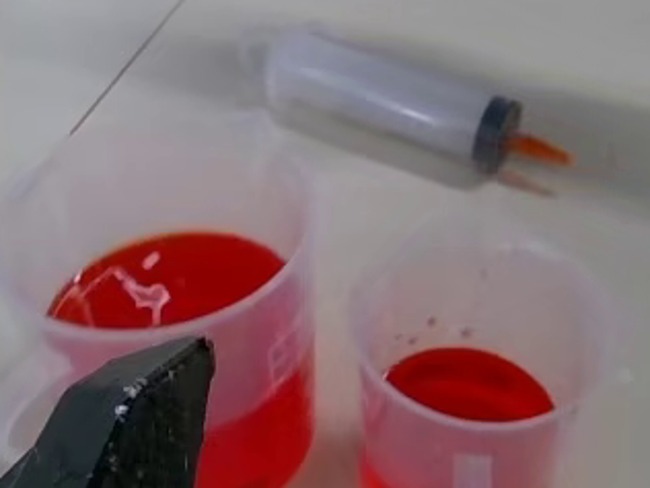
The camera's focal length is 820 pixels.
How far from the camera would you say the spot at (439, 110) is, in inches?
15.6 in
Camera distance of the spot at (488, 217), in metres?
0.375 m
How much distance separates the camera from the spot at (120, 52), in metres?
0.485 m
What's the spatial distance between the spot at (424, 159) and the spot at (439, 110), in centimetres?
2.6 cm
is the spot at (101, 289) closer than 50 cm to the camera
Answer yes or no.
yes
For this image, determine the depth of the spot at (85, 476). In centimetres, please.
6.7 cm
